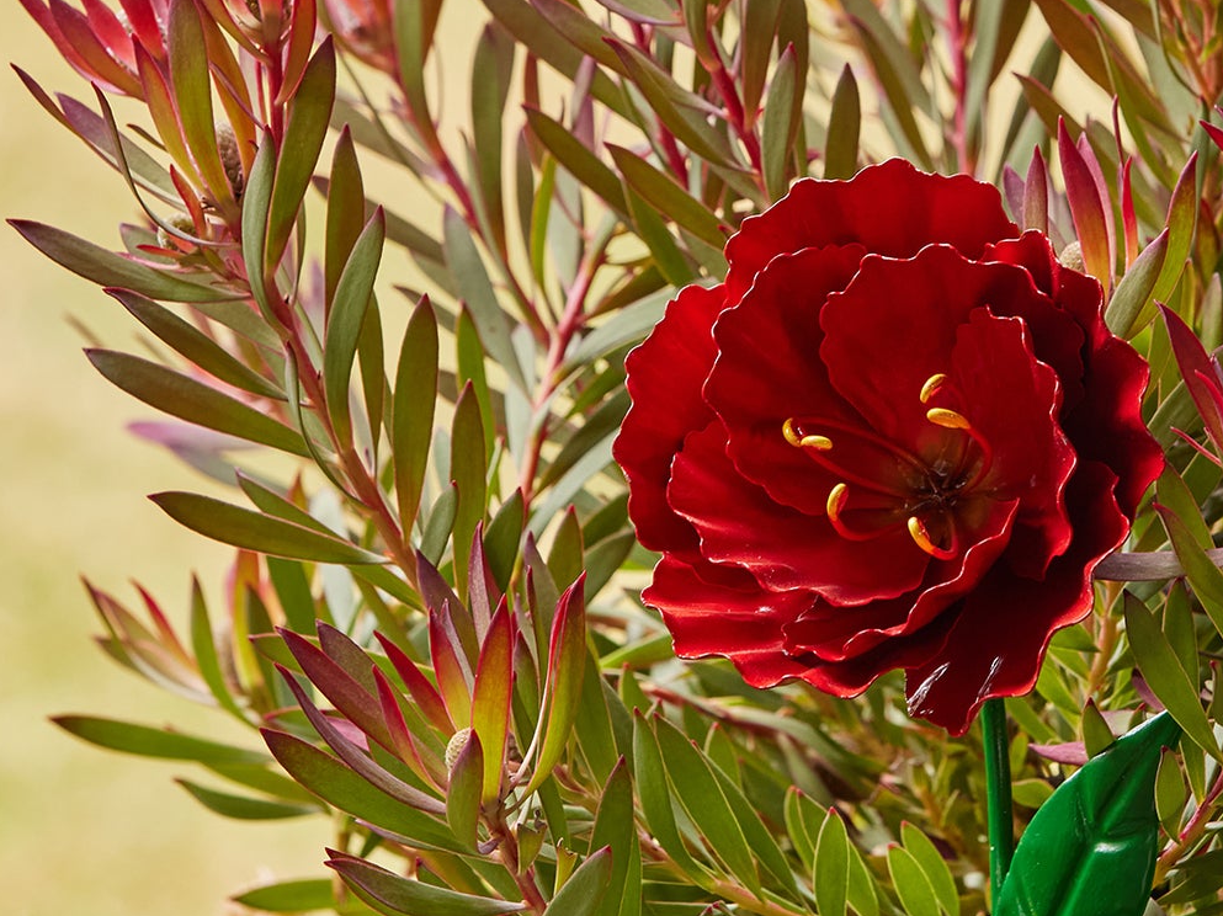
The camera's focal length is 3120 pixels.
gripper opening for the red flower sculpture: 0.11 m
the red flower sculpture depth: 0.65 m
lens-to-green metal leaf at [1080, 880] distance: 0.64 m
